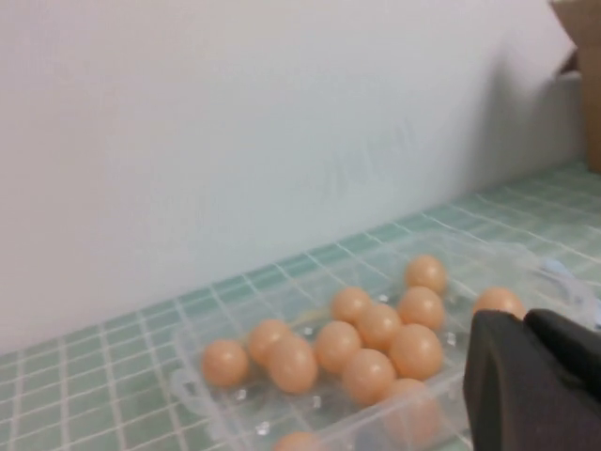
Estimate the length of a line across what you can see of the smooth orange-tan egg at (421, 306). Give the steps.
True size ≈ 4.2 cm
Edges: (399, 302), (444, 311)
Size in the image = √((444 - 399)² + (311 - 302)²) = 46 px
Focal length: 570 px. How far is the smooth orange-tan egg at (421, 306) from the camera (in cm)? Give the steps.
Depth = focal length · true size / size in the image = 570 · 4.2 / 46 = 52.0 cm
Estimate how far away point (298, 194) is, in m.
0.78
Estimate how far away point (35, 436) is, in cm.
53.1
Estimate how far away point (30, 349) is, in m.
0.70
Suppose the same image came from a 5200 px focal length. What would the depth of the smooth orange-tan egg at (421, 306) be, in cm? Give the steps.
Depth = focal length · true size / size in the image = 5200 · 4.2 / 46 = 474.8 cm
